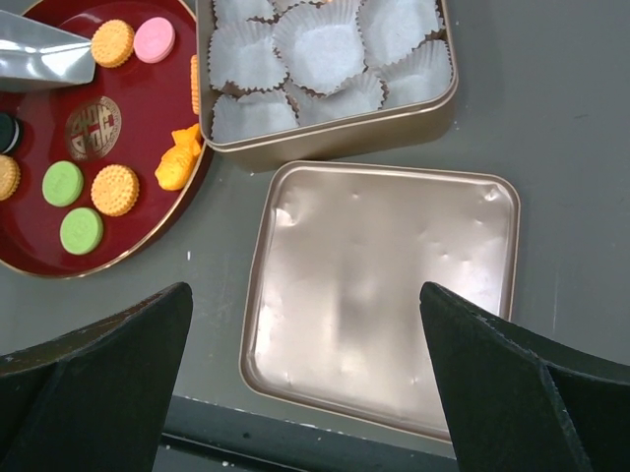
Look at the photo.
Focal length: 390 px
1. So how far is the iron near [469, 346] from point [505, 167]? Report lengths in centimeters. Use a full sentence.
I'd need a view that shows the iron, and this one doesn't.
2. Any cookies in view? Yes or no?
yes
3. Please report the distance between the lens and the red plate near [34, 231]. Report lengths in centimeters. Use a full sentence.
Looking through the camera, the red plate near [34, 231] is about 37.9 cm away.
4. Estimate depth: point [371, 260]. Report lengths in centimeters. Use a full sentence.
In camera coordinates, point [371, 260] has a depth of 29.4 cm.
